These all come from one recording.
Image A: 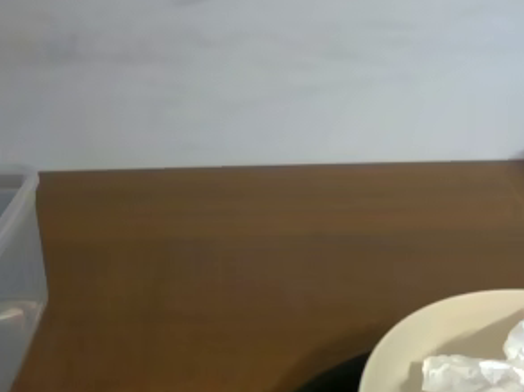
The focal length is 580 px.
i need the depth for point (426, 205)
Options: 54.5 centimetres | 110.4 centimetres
54.5 centimetres
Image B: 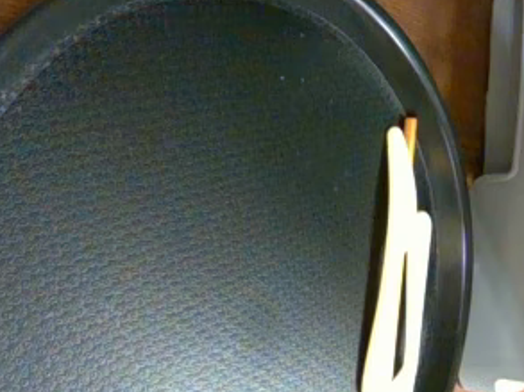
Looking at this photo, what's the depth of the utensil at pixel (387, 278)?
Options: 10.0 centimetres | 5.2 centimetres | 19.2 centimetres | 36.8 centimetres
36.8 centimetres
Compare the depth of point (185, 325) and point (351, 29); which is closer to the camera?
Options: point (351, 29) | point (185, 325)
point (185, 325)
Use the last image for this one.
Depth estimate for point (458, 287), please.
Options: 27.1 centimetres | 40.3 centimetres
40.3 centimetres
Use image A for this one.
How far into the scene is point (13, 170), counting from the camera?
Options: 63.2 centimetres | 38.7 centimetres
38.7 centimetres
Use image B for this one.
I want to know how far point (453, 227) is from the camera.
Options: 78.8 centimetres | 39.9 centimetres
39.9 centimetres
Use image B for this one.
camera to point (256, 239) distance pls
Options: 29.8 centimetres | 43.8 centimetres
29.8 centimetres
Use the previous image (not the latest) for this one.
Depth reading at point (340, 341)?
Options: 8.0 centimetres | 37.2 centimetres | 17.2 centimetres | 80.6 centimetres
37.2 centimetres
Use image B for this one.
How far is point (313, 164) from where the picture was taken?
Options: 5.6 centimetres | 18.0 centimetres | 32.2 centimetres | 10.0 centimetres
32.2 centimetres
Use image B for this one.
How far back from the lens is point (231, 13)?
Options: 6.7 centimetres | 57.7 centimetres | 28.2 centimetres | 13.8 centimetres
28.2 centimetres
